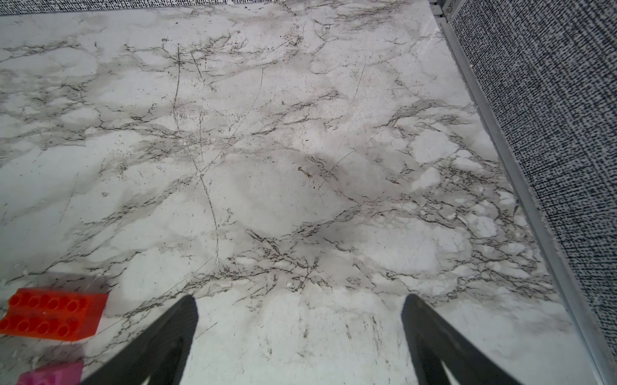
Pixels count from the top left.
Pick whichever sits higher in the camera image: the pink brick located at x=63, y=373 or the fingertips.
the fingertips
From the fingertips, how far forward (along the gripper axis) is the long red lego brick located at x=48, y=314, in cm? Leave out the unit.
5.1
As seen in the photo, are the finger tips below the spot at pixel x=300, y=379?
no
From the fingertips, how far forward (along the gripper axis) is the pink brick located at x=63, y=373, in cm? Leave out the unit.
2.5
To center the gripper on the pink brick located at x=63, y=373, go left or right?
left
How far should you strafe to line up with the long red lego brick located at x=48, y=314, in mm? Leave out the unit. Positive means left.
210
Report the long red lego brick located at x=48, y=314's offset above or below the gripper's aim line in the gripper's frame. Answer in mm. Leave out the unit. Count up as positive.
-80
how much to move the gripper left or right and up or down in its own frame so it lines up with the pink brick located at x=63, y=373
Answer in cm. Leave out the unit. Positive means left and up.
[18.6, -10.9]
